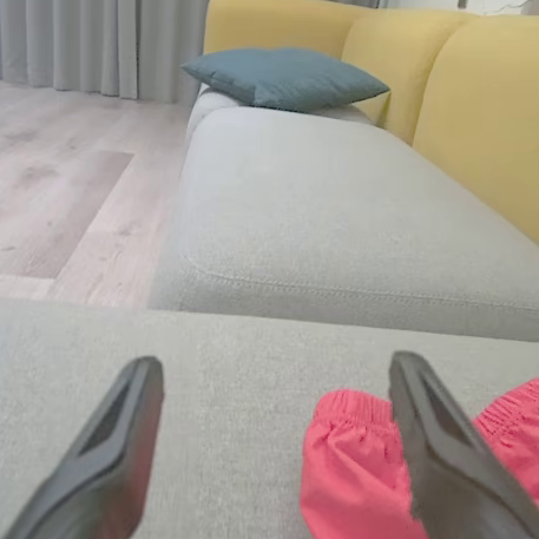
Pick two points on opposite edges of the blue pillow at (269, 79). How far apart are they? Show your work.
Physical span: about 56.0 cm
Opposite edges: (196, 79), (378, 79)
Span in pixels = 378 - 196 = 182 px
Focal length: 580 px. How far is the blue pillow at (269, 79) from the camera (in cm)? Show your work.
Depth = focal length * physical span / span in pixels = 580 * 56.0 / 182 = 178.5 cm
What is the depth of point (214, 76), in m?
1.729
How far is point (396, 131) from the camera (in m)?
1.739
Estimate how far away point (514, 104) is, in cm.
107.6
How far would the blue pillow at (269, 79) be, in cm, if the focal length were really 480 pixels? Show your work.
Depth = focal length * physical span / span in pixels = 480 * 56.0 / 182 = 147.7 cm
